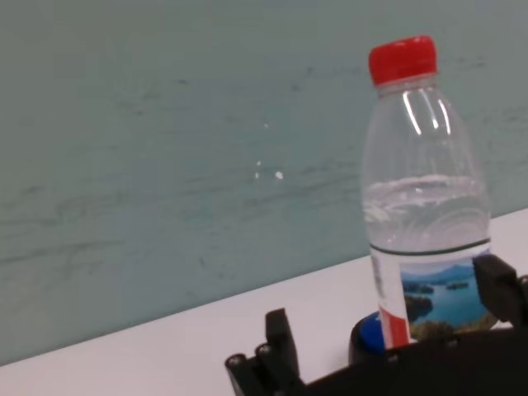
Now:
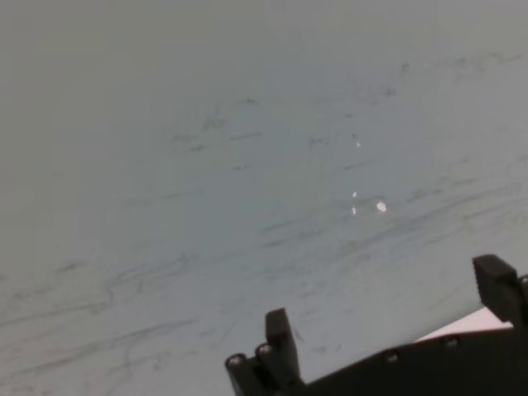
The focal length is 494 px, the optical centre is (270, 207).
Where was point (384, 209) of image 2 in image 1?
[281, 178]
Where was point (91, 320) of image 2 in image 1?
[42, 231]
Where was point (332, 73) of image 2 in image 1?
[251, 67]
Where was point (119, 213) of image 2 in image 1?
[70, 154]
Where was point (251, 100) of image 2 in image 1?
[183, 80]
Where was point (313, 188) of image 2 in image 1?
[226, 154]
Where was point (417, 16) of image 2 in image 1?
[324, 30]
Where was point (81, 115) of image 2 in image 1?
[47, 76]
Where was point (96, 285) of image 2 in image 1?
[48, 205]
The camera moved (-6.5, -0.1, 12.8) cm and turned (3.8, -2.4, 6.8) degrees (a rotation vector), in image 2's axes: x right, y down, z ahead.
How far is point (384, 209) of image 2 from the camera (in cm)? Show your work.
Same point in image 1: (281, 178)
Lens distortion: small
Corrected for the turn = (281, 178) rotated by (-3.8, 2.4, -6.8) degrees = (300, 208)
Disparity in x = 300 − 384 = -84 px
Pixels from centre = 300 − 270 = 30 px
Depth = (focal length × move right − pixels from centre × move ahead) ÷ disparity = (494 × (-6.5) − 30 × 12.8) ÷ (-84) = (-3211 − 384) ÷ (-84) = -3595 ÷ (-84) = 42.8 cm
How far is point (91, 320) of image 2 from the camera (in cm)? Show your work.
Same point in image 1: (42, 231)
Lens distortion: small
Corrected for the turn = (42, 231) rotated by (-3.8, 2.4, -6.8) degrees = (71, 289)
Disparity in y = 289 − 320 = -31 px
Pixels from centre = 289 − 207 = 82 px
Depth = (focal length × move down − pixels from centre × move ahead) ÷ disparity = (494 × (-0.1) − 82 × 12.8) ÷ (-31) = (-49.4 − 1049.6) ÷ (-31) = -1099 ÷ (-31) = 35.5 cm
